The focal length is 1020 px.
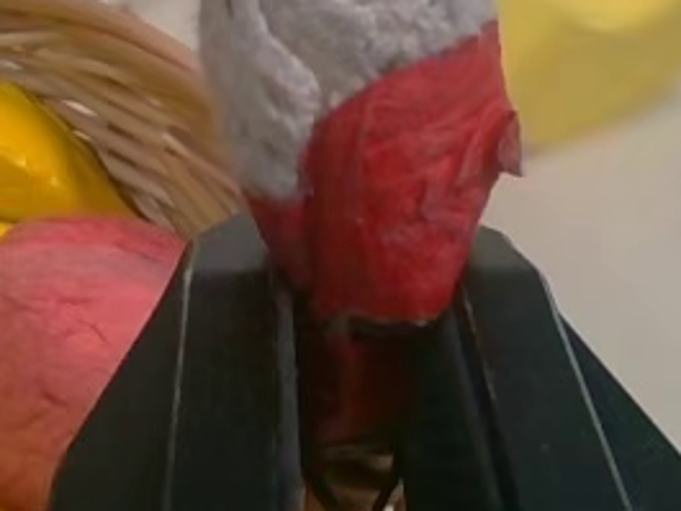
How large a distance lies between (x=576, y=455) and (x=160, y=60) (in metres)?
0.152

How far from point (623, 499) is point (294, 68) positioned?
0.034 m

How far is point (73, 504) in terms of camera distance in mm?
61

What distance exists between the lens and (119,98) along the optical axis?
20.6 centimetres

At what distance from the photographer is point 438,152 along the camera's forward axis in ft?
0.221

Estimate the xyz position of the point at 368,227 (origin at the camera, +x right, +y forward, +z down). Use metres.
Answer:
(0.002, 0.067, -0.002)

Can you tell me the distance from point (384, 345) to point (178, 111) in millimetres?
137

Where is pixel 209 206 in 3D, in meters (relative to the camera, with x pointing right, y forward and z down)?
(-0.026, 0.202, -0.010)

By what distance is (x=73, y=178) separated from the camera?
198mm

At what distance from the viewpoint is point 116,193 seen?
0.208 m

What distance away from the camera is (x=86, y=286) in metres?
0.151

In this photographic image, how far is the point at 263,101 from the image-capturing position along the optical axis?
0.067 meters

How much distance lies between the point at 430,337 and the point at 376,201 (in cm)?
1.1

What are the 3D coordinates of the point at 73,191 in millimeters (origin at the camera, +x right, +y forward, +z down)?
(-53, 197, -13)

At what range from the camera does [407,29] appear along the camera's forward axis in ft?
0.213

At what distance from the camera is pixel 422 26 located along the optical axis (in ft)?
0.215
